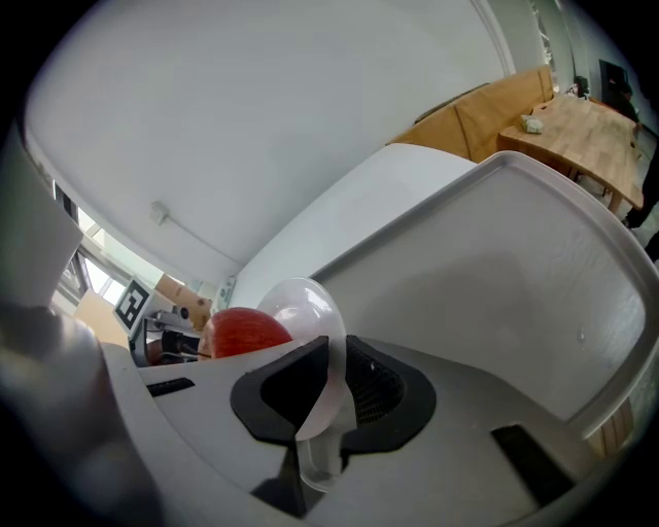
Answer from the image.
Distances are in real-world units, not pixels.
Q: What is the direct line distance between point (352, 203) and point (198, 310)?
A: That's roughly 1153 mm.
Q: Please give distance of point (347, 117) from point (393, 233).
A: Straight line: 536 mm.
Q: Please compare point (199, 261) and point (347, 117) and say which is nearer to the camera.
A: It's point (347, 117).
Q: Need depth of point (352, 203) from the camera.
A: Maybe 335 mm.
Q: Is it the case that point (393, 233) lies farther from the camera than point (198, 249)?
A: no
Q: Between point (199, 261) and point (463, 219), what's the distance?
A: roughly 1043 mm
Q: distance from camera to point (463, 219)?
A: I'd estimate 137 mm.
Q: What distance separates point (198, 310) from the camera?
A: That's 810 mm.
